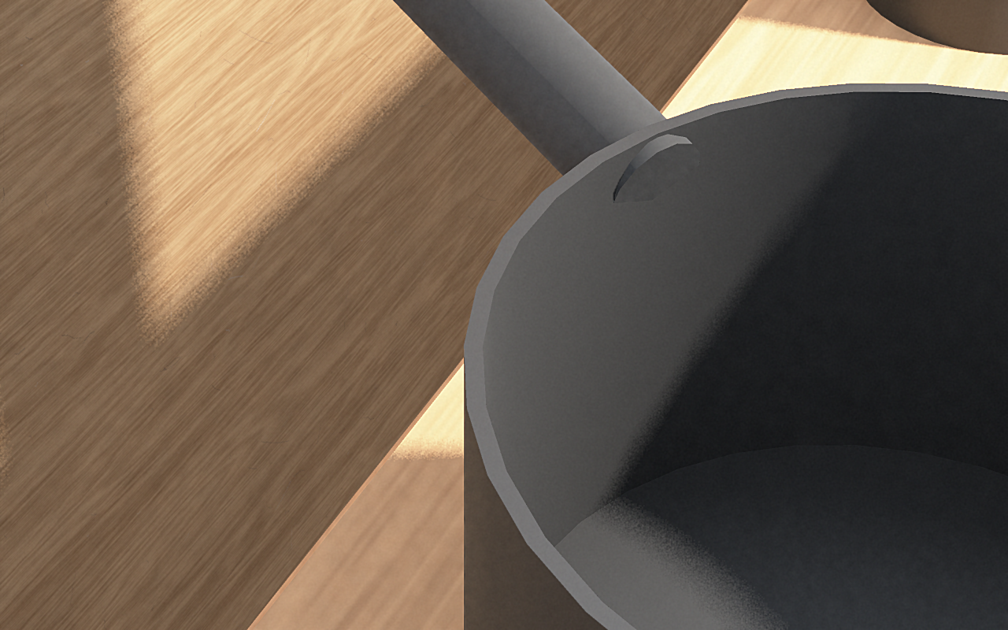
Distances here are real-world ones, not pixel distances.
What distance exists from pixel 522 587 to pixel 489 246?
0.938m

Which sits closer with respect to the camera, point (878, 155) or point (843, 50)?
point (878, 155)

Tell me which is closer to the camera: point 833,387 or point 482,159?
point 833,387

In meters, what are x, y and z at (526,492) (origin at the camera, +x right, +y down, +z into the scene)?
(0.004, 0.034, 0.375)

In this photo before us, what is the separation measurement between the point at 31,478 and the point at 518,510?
0.558m

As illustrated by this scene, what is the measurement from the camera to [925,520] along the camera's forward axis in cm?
41.1

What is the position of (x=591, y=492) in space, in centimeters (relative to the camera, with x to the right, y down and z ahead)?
(1.8, 3.7, 40.3)

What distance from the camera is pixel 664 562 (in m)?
0.398

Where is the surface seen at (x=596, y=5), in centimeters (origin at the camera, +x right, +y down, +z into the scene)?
(6.0, -20.1, 125.8)

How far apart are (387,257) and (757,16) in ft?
1.709

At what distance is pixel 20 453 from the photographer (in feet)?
2.584

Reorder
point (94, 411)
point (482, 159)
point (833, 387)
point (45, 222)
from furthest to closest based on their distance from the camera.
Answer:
point (482, 159) → point (94, 411) → point (45, 222) → point (833, 387)

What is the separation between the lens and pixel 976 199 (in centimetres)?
38.5

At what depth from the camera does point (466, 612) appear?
32.8 cm

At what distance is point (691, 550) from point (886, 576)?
0.040 m

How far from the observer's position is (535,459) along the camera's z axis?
0.375m

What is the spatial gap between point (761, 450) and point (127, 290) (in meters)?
0.456

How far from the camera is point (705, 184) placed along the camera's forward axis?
0.373 metres

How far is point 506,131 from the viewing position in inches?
46.49

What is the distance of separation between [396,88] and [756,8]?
17.87 inches

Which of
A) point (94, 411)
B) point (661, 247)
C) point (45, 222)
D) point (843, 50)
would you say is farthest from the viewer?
point (94, 411)

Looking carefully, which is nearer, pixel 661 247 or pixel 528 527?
pixel 528 527

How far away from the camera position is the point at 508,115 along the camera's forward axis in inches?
14.83
